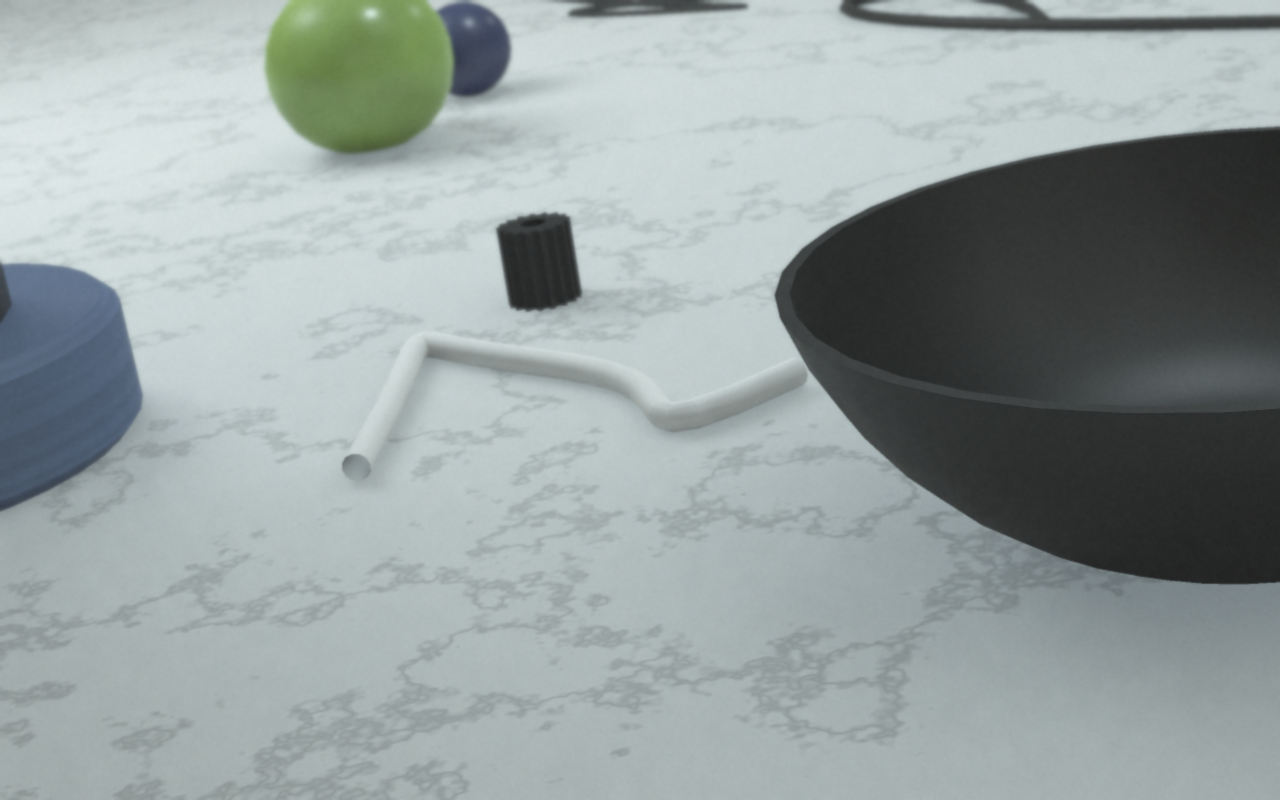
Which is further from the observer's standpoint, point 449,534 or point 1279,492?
point 449,534

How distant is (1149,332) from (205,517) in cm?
21.6

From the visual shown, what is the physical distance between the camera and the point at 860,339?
0.437 m

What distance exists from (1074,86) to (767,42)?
0.192 meters

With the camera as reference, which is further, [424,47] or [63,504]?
[424,47]

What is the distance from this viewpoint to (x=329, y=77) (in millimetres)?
788

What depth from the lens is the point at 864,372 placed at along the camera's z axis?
0.363m

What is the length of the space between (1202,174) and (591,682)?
0.629 ft

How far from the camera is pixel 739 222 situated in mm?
658

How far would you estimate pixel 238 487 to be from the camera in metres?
0.504

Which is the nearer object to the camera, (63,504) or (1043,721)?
(1043,721)

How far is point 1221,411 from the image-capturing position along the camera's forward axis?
325mm

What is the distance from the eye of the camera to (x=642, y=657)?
15.40 inches

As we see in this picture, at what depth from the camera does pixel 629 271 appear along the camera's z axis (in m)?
0.625

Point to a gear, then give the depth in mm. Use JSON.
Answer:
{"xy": [539, 261], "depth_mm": 597}

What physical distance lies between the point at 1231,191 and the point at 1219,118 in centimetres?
22.9

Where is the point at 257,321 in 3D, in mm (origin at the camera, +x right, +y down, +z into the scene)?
(-113, -23, 632)

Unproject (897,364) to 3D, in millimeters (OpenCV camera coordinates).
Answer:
(53, -7, 442)
